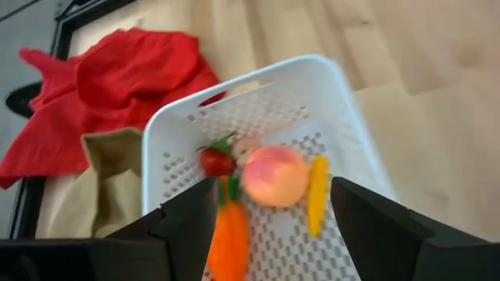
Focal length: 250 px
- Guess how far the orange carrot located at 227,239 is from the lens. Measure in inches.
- 7.8 inches
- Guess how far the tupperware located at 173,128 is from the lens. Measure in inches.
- 8.1 inches
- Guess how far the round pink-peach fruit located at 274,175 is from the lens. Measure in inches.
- 7.6 inches
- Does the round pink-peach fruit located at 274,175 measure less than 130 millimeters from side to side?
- Yes
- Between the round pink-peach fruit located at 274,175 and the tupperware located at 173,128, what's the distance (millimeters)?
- 89 millimeters
